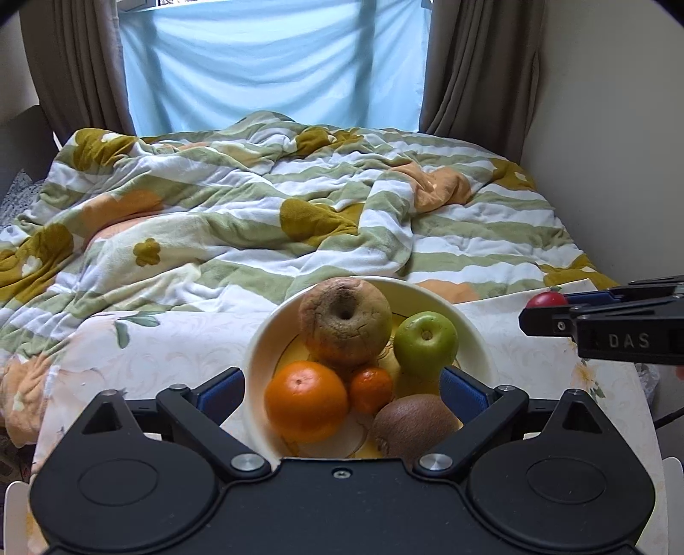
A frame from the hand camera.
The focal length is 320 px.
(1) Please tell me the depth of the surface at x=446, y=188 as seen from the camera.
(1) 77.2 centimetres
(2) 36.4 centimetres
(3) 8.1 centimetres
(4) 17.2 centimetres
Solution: (1)
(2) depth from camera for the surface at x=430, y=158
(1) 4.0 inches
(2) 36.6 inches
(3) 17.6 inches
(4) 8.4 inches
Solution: (2)
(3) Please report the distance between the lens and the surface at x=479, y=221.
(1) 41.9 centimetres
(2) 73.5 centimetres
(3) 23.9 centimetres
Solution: (2)
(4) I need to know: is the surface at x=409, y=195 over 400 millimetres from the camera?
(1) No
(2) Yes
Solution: (2)
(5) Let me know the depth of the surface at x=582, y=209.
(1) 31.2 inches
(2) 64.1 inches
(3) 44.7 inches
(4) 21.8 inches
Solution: (1)
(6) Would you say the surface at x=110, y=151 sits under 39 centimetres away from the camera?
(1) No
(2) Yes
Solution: (1)
